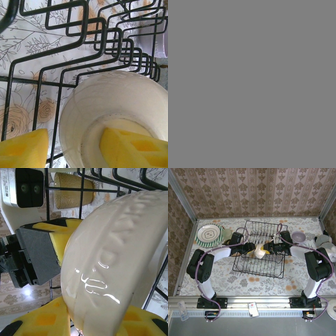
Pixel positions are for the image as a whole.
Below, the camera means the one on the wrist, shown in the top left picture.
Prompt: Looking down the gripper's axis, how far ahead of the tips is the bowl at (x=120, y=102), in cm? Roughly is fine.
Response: The bowl at (x=120, y=102) is 1 centimeter ahead.

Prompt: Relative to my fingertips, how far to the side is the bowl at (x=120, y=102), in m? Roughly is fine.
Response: Just about 0.03 meters right.

